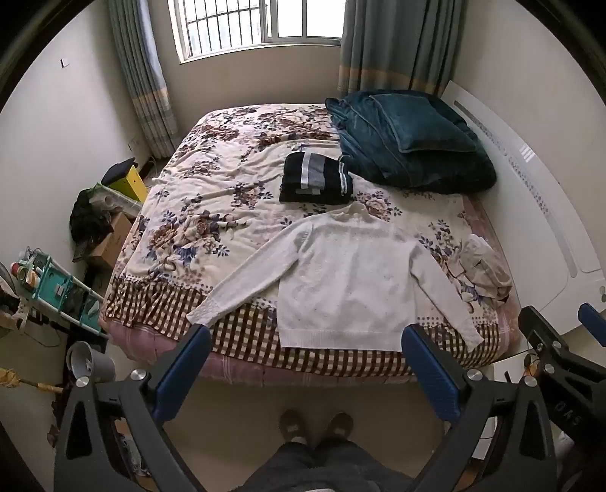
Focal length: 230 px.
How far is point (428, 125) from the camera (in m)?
0.85
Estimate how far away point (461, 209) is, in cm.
102.7
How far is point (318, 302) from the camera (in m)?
0.77
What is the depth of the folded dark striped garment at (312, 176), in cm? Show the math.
True size ≈ 31.9 cm
Endpoints: (282, 175), (352, 179)
Apparent size = sqrt((352 - 282)^2 + (179 - 175)^2) = 70 px
Distance from the camera = focal length * true size / apparent size = 230 * 31.9 / 70 = 104.8 cm
